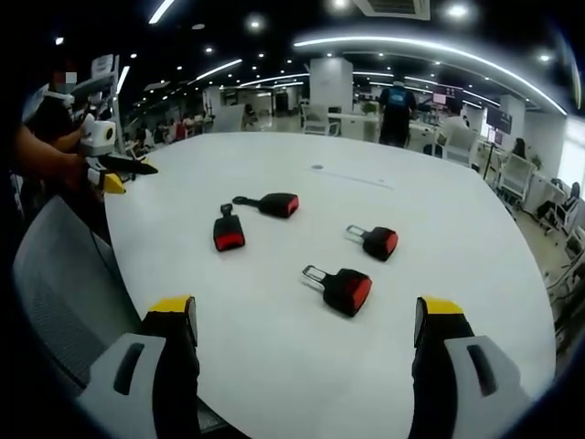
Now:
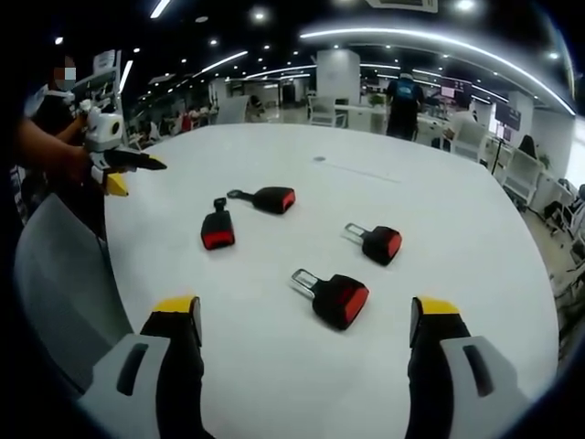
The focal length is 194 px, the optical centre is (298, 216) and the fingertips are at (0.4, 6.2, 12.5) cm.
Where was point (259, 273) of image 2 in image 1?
[270, 270]
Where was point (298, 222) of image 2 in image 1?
[302, 225]
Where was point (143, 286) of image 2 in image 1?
[155, 287]
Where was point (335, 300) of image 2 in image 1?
[343, 290]
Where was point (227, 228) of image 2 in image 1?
[237, 231]
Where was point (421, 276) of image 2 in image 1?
[418, 270]
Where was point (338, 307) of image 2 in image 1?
[347, 296]
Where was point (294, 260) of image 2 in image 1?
[302, 258]
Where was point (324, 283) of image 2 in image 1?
[332, 276]
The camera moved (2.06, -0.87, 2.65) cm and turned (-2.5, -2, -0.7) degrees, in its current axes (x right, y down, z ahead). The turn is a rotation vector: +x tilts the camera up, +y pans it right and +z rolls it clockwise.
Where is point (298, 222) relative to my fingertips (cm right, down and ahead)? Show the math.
In image 1: (302, 225)
Lens distortion: small
Corrected for the turn = (302, 225) rotated by (2.5, 2, 0.7) degrees = (309, 217)
Shift in x = 309 - 298 = 11 px
Pixels from centre = 309 - 298 = 11 px
Depth = (focal length * move right - pixels from centre * move ahead) / shift = (194 * 2.06 - 11 * 2.65) / 11 = (399.64 - 29.15) / 11 = 370.49 / 11 = 33.7 cm
Right of the camera = (x - centre x) * depth / focal length = (298 - 298) * 33.7 / 194 = 0.0 cm
Down from the camera = (y - centre y) * depth / focal length = (222 - 216) * 33.7 / 194 = 1.0 cm
From the fingertips = (right, down, depth) - fingertips = (0.0, 1.0, 33.7) - (0.4, 6.2, 12.5) = (-0.4, -5.2, 21.2) cm
Would the fingertips close on that exact spot? no
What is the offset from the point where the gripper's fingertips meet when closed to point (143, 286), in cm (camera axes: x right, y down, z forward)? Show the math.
In image 1: (155, 287)
Lens distortion: too large to triangulate
Estimated depth: about 20.9 cm
Right of the camera: about -23.5 cm
Down from the camera: about 10.7 cm
From the fingertips = (right, down, depth) - fingertips = (-23.5, 10.7, 20.9) - (0.4, 6.2, 12.5) = (-23.9, 4.5, 8.4) cm
Would the fingertips close on that exact spot? no
